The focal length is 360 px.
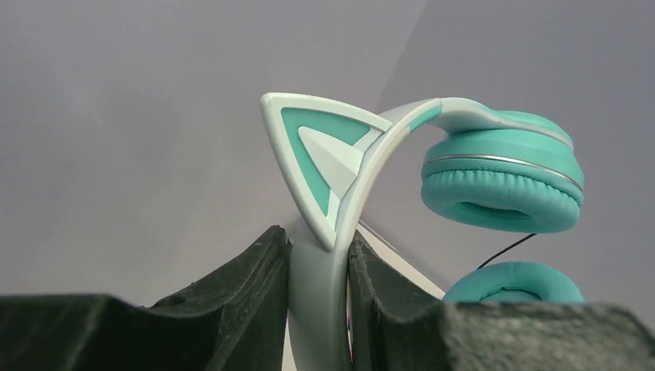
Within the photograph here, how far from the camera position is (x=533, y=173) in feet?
0.545

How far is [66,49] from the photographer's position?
0.755 ft

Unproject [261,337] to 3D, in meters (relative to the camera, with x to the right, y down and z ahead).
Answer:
(-0.017, 0.039, 0.091)

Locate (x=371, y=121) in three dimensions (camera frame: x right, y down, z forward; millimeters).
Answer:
(16, -24, 134)

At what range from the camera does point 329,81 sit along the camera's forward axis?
523mm

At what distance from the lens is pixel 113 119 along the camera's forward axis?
28.2 centimetres

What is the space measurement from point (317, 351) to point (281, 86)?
0.362 meters

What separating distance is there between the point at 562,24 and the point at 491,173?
48.7 cm

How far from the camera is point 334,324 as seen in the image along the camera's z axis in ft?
0.376

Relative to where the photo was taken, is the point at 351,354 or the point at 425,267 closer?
the point at 351,354

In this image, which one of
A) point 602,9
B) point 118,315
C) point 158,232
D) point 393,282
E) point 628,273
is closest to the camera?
point 118,315

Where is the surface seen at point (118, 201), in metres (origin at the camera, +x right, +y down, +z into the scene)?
(-0.197, 0.015, 0.335)

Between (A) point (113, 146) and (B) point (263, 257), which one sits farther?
(A) point (113, 146)

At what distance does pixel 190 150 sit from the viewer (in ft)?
1.226

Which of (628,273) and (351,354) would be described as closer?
(351,354)

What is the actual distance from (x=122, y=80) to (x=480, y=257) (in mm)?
734

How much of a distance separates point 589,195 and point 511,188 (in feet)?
1.774

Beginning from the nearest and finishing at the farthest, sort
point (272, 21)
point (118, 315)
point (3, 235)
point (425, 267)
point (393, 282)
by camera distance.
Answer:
point (118, 315) → point (393, 282) → point (3, 235) → point (272, 21) → point (425, 267)

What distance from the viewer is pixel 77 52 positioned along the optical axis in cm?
23.6

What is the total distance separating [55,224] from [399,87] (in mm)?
599

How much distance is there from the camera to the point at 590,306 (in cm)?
3.3

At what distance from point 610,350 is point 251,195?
541 mm

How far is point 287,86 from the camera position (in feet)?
1.458
